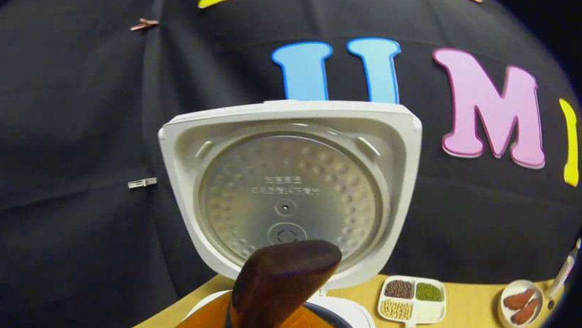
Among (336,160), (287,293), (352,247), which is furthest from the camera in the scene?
(352,247)

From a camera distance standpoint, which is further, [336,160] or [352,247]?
[352,247]

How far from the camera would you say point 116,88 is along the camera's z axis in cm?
53.3

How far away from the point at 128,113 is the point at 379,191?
688 millimetres

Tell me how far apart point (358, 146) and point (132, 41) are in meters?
0.79

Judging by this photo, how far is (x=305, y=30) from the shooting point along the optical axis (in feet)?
1.69

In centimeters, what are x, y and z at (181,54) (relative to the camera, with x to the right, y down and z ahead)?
(-29.0, -36.9, 54.1)

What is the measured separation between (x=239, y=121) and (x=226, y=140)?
0.076 feet

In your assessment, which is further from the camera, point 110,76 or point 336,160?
point 110,76

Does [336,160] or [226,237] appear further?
[226,237]

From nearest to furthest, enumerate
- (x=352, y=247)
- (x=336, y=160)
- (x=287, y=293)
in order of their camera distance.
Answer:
(x=287, y=293) → (x=336, y=160) → (x=352, y=247)

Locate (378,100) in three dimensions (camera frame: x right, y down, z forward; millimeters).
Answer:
(213, -174, 504)

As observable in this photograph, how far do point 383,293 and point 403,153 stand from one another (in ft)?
1.33

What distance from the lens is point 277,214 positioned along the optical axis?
219mm

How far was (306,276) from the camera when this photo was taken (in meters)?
0.07

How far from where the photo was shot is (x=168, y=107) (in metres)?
0.60

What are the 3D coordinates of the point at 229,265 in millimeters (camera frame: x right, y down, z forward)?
(-71, 136, 243)

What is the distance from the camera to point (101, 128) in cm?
54.1

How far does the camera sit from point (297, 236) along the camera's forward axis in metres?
0.22

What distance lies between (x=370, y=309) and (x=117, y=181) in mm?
787

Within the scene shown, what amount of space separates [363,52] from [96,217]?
0.98m

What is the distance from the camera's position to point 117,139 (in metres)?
0.56

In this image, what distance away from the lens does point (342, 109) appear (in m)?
0.17
